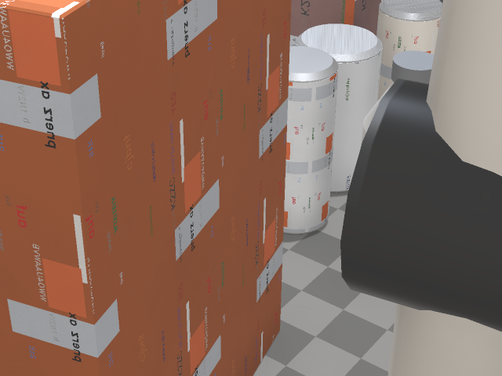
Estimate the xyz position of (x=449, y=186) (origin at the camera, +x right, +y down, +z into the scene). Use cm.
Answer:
(7.4, -0.1, 35.2)

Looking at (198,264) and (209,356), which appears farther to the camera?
(209,356)

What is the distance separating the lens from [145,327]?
404 mm

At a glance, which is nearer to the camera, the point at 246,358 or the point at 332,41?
the point at 246,358

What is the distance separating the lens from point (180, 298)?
0.43m

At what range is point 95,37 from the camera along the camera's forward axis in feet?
1.02

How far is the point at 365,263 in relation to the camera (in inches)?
14.76

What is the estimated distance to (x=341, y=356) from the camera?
23.35 inches

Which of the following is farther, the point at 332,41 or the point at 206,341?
the point at 332,41

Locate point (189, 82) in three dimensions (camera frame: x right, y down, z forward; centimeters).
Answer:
(-2.6, -4.4, 39.1)

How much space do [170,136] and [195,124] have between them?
0.02 metres

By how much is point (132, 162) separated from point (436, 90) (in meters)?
0.12

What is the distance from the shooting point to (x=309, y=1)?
76.9cm

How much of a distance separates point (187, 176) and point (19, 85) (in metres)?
0.12

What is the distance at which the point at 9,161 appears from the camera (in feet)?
1.09

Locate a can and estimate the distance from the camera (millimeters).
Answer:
(309, 139), 656 millimeters

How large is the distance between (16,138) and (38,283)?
0.06 m

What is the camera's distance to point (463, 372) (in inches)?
15.44
